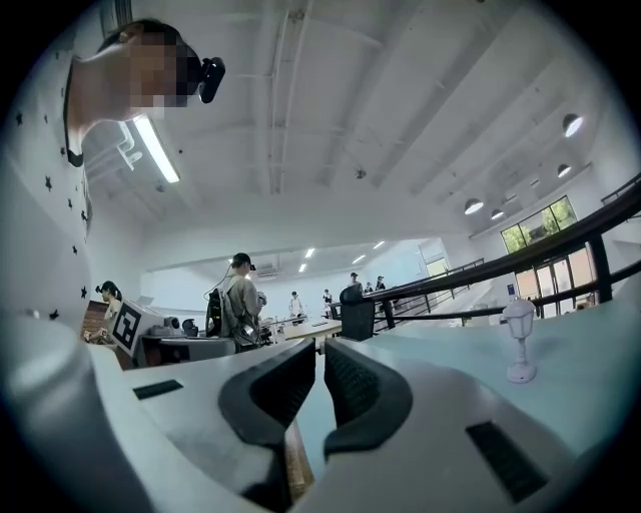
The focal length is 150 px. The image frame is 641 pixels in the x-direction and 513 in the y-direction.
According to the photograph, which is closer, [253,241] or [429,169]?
[253,241]

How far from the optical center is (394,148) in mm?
2594

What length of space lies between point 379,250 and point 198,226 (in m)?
5.242

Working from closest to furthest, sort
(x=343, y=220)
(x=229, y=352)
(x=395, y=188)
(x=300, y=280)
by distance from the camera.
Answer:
(x=229, y=352) → (x=343, y=220) → (x=395, y=188) → (x=300, y=280)

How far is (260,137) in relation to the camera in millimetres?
1701

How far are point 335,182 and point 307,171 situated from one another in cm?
70.2

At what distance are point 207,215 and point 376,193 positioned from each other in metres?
3.898

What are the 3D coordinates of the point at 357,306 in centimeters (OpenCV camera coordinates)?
(33.2, 42.0, 132.2)

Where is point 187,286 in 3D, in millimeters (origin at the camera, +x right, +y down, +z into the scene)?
(-4032, 791, 3685)

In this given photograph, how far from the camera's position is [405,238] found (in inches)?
145.40

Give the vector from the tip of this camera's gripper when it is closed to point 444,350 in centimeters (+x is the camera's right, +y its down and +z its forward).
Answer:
(48.7, 29.7, 32.9)

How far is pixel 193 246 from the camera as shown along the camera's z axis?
2264mm

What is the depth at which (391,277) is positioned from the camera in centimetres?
503.3

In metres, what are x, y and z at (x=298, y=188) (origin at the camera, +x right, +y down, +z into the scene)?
(-0.465, -1.535, 3.060)

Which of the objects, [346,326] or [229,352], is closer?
[229,352]

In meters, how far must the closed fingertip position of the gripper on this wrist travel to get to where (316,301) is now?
5.407

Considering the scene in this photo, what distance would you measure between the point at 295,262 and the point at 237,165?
3726mm

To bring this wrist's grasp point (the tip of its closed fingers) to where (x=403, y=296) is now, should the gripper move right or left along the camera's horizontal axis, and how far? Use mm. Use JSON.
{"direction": "right", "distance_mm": 632}

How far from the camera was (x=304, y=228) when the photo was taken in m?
2.893

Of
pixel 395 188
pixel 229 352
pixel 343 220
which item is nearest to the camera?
pixel 229 352

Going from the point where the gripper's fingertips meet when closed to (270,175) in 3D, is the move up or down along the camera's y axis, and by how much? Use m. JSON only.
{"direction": "up", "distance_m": 1.574}

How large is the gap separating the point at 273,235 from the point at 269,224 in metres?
0.237

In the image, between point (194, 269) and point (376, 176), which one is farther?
point (194, 269)

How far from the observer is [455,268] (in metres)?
4.053

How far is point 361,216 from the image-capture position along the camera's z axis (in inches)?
130.62

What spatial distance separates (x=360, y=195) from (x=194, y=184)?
352.5 cm

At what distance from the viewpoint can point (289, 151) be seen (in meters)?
2.286
